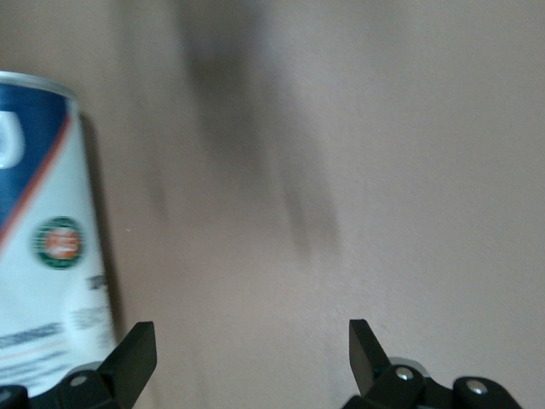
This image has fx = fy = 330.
[request] Check whether the can located at (43,239) lies right of the TCP. Yes or no?
[reply] No
[request] For this image, determine the depth of the can located at (43,239). Use a full sentence.
[reply] The depth of the can located at (43,239) is 18.5 cm.
[request] How should the TCP move vertically in its camera image, up or down, to point straight at the can located at (43,239)? Use a full sentence.
[reply] Judging by the wrist camera, the tool tip reaches alignment with the can located at (43,239) by moving up.
